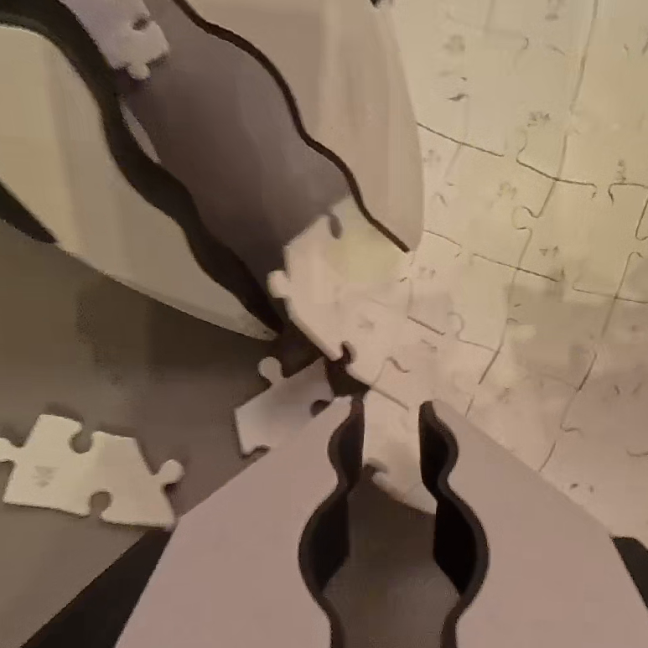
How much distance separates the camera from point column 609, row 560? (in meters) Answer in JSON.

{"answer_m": 0.082}

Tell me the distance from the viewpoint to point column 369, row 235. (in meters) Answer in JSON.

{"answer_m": 0.173}

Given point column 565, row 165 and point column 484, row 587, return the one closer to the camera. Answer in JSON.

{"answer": "point column 484, row 587"}

